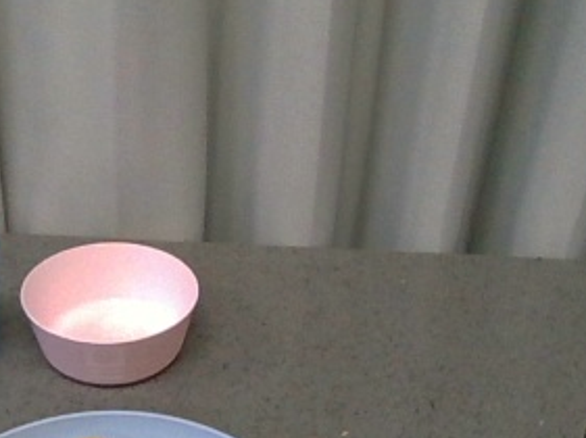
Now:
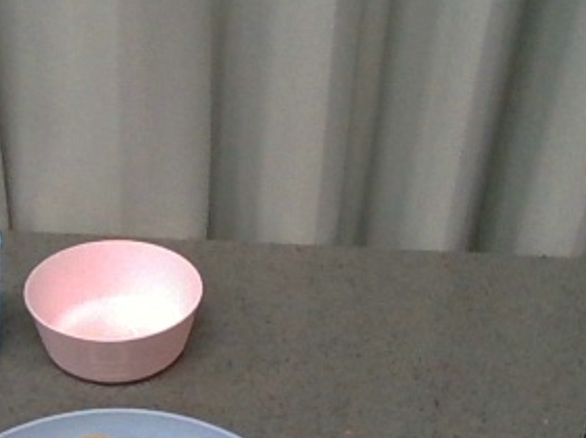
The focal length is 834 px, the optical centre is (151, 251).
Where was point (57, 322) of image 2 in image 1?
[53, 324]
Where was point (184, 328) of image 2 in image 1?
[180, 330]
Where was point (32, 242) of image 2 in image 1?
[28, 245]
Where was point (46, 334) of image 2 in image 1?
[43, 337]
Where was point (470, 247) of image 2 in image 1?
[466, 249]
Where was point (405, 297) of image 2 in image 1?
[401, 299]
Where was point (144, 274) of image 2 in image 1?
[141, 276]
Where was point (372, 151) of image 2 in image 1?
[368, 153]
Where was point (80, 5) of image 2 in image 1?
[76, 8]
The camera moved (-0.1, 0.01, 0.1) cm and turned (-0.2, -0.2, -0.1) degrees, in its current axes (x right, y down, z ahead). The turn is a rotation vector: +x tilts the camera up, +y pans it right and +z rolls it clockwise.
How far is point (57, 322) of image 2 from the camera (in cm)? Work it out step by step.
In image 1: (53, 324)
Lens distortion: small
Corrected for the turn = (53, 324) rotated by (0.2, 0.2, 0.1) degrees = (56, 321)
Shift in x = 56 - 57 = -1 px, too small to triangulate
Depth by eye ≈ 58.6 cm
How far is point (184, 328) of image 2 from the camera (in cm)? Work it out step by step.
In image 1: (180, 330)
Lens distortion: small
Corrected for the turn = (180, 330) rotated by (0.2, 0.2, 0.1) degrees = (183, 327)
Shift in x = 183 - 184 = -1 px, too small to triangulate
Depth by eye ≈ 54.0 cm
